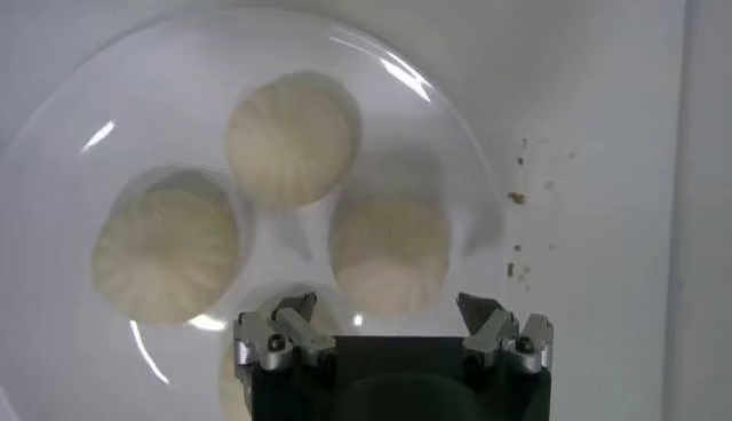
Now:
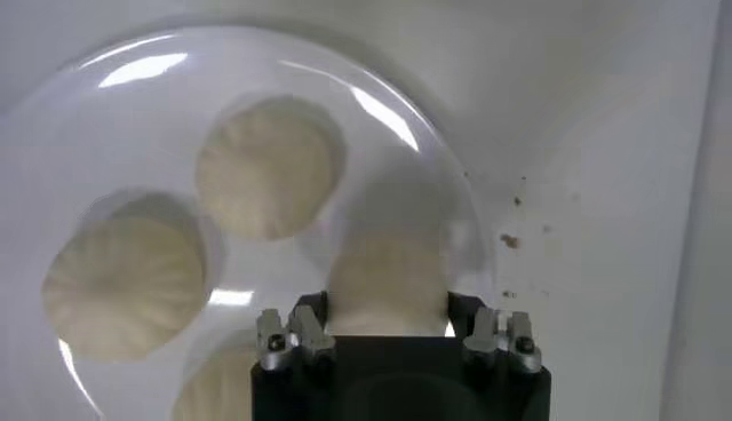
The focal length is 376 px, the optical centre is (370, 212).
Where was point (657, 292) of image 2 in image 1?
out of view
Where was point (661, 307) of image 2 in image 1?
out of view
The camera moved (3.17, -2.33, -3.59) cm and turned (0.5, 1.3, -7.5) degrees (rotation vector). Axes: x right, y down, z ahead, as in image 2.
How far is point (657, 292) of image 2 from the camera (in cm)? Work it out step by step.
Same point in image 1: out of view, so can't triangulate
Estimated depth: about 26.8 cm
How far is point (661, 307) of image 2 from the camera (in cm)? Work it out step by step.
Same point in image 1: out of view, so can't triangulate
Estimated depth: about 26.9 cm
